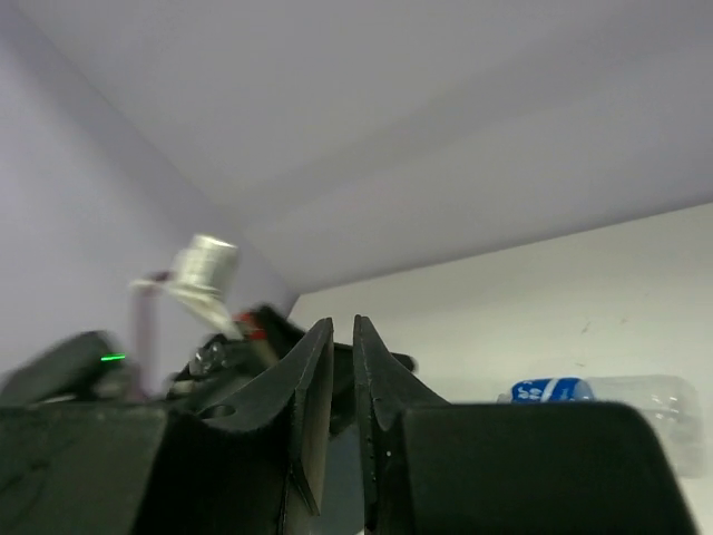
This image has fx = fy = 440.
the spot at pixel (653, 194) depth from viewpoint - 0.593 metres
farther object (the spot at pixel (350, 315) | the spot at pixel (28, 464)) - the spot at pixel (350, 315)
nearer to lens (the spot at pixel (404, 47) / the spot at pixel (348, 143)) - the spot at pixel (404, 47)
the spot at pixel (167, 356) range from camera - 0.824 metres
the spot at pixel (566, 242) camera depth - 0.680 metres
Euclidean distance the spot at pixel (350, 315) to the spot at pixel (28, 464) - 0.863 metres
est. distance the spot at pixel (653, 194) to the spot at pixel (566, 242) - 0.132 metres
